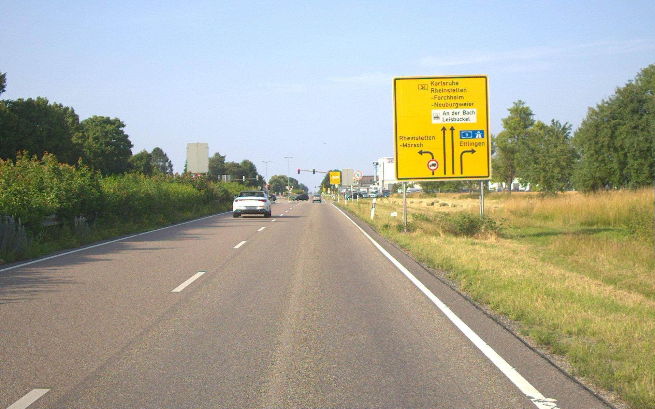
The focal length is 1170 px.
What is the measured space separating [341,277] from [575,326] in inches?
265

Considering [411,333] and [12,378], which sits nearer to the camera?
[12,378]

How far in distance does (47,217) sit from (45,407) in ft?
66.2

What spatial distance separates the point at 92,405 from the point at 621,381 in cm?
421

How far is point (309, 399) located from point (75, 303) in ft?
24.2

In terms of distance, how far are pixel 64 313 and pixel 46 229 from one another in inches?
554

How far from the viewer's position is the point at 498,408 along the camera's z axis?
8141 millimetres

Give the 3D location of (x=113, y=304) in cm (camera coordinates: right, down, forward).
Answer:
(-268, 132, 1482)

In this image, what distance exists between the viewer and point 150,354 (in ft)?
34.6

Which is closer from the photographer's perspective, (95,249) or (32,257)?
(32,257)

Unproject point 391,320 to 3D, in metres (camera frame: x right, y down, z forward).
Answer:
(0.76, 1.37, 13.44)

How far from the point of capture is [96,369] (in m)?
9.71

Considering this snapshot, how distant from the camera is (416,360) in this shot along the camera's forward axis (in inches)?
407

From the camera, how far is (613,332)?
12.3 meters

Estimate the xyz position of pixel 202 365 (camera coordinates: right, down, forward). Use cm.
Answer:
(-105, 140, 995)

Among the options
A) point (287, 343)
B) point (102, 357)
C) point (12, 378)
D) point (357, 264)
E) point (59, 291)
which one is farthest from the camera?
point (357, 264)

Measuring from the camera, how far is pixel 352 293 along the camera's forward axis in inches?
649

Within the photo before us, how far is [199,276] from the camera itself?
19404mm

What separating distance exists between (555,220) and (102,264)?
1119 inches

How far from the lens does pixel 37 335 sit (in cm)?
1186

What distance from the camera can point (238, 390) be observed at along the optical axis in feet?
28.9

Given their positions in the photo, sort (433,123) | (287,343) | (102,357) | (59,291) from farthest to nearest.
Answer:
(433,123) → (59,291) → (287,343) → (102,357)

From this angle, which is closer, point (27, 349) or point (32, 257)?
point (27, 349)
